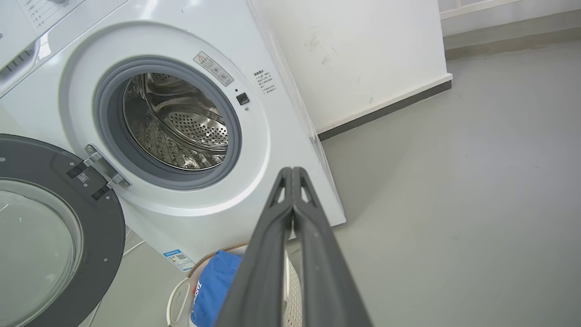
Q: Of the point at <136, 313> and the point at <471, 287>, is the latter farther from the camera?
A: Nope
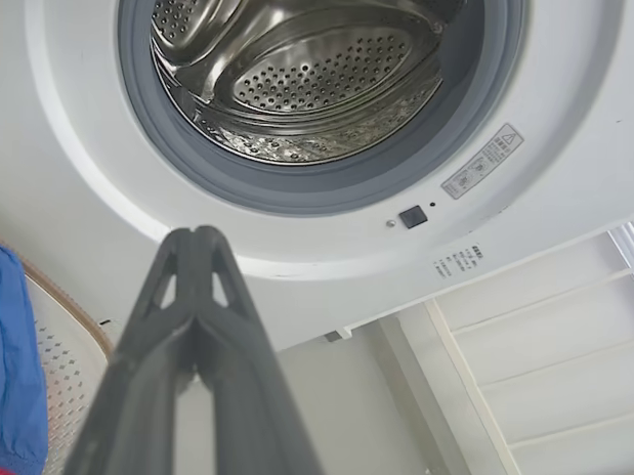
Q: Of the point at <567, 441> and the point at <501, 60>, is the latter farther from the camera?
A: Nope
